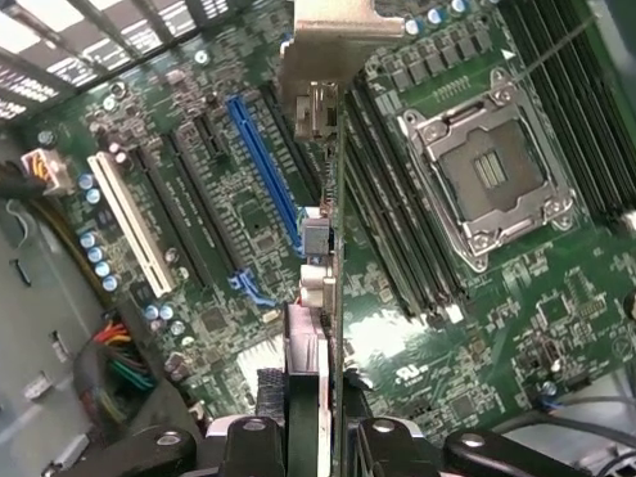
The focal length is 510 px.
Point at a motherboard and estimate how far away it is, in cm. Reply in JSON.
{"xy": [519, 243], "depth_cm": 29.5}
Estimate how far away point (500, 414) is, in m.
0.302
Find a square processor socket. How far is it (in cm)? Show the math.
Location: (487, 165)
Edges: (459, 107), (519, 236)
Apparent size = √((519 − 459)² + (236 − 107)²) = 142 px
Actual size ≈ 8.2 cm
Depth = focal length × actual size / apparent size = 510 × 8.2 / 142 = 29.5 cm
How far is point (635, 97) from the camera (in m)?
0.288
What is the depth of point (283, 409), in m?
0.124
